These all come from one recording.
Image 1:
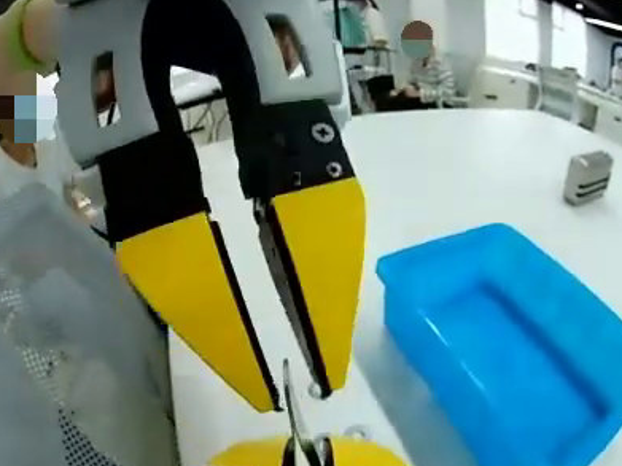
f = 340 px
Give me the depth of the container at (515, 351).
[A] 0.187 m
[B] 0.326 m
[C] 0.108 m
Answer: [A]
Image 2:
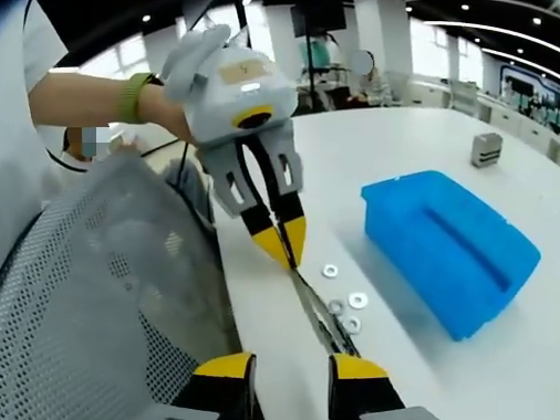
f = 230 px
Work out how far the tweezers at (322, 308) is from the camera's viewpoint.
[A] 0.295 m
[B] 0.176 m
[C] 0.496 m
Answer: [B]
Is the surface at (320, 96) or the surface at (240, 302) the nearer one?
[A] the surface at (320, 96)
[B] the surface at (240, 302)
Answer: [B]
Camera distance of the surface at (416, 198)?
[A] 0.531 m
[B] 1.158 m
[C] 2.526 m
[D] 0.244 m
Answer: [D]
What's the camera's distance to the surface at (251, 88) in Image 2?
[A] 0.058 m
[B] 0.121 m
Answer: [B]
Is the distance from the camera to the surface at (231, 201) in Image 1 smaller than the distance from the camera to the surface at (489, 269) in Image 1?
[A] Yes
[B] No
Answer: [B]
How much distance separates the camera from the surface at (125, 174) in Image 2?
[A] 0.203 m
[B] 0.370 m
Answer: [A]
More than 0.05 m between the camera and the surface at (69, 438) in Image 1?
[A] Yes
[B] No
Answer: [A]
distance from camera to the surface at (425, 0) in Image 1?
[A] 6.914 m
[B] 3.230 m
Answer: [B]
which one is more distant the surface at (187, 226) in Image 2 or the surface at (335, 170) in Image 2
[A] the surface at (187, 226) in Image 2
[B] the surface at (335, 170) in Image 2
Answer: [B]
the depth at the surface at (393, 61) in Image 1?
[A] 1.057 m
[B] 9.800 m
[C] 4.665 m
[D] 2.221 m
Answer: [D]
